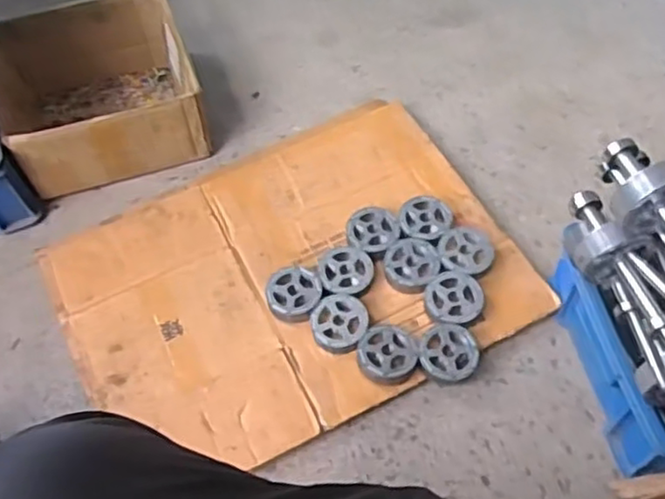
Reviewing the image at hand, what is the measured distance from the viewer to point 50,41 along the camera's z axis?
1.192 m

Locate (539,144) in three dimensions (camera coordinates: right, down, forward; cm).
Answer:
(34.7, -17.6, 112.9)

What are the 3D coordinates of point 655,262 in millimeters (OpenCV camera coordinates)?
(337, 13, 702)

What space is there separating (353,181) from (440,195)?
139 mm

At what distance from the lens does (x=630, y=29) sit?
1.265 metres

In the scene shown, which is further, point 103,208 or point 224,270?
point 103,208

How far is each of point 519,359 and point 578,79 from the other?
57.7cm

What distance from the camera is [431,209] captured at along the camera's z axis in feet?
3.317

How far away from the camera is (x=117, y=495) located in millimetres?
337

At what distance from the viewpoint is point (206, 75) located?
4.168 feet

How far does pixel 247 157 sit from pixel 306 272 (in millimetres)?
277

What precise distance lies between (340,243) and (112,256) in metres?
0.345

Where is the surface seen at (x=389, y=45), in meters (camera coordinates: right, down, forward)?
(0.108, -0.383, 1.267)

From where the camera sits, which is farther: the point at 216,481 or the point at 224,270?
the point at 224,270

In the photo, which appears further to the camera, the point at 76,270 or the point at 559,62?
the point at 559,62

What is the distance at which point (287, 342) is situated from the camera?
3.061 feet

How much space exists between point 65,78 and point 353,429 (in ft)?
2.719

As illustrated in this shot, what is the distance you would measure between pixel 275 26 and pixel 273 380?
31.19 inches

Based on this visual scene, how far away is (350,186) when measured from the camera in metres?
1.064

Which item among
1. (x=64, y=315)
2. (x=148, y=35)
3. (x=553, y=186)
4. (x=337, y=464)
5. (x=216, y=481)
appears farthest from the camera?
(x=148, y=35)

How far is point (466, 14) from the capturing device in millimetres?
1385

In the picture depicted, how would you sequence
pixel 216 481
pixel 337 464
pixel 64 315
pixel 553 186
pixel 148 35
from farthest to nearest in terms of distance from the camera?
pixel 148 35 → pixel 553 186 → pixel 64 315 → pixel 337 464 → pixel 216 481

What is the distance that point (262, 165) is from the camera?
3.650ft
